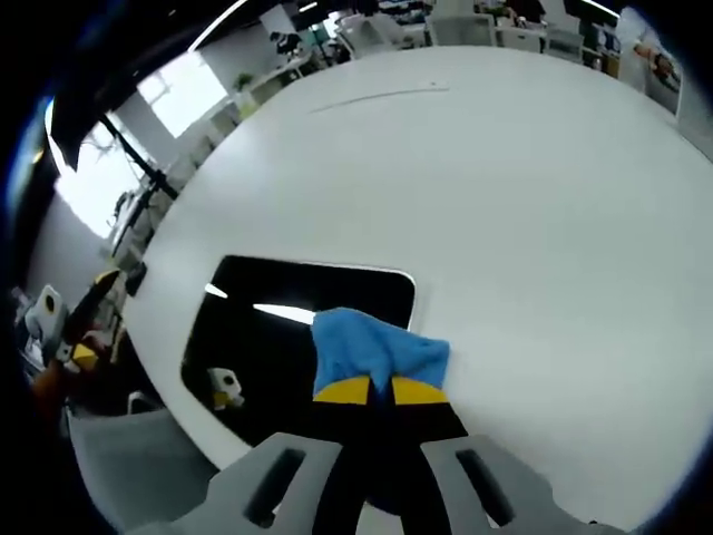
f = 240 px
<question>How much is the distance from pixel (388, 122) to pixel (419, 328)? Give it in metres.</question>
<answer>That's roughly 0.283 m.</answer>
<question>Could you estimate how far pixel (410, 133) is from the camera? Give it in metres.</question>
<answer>About 0.248 m.</answer>
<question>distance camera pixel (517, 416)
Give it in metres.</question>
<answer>It's about 0.096 m away.</answer>
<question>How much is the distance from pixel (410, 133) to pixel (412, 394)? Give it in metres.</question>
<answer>approx 0.275 m</answer>
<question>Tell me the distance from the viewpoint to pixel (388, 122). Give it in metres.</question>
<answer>Roughly 0.280 m from the viewpoint.</answer>
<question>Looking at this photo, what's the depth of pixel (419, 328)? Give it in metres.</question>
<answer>The camera is 0.139 m from pixel (419, 328).</answer>
